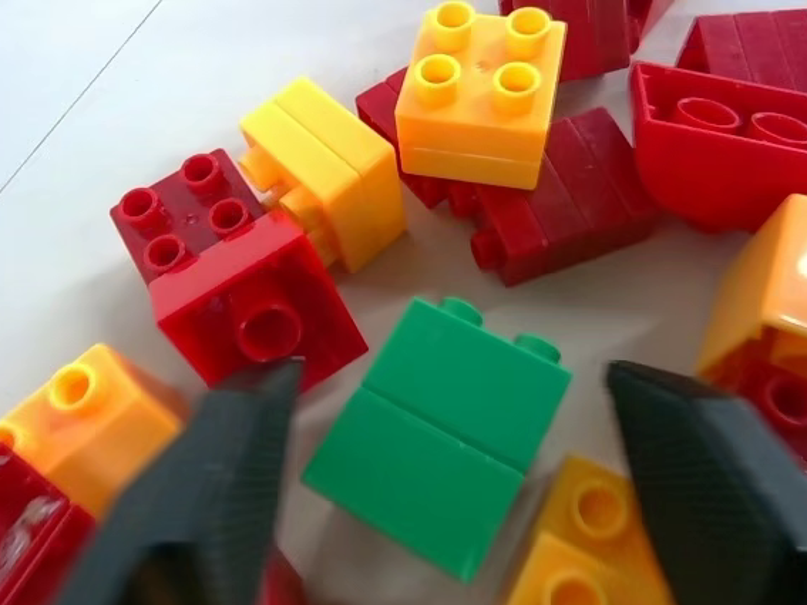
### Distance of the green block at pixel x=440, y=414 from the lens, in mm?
about 93 mm

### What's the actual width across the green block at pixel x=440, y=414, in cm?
about 2 cm

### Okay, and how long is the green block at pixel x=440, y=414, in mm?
about 31 mm

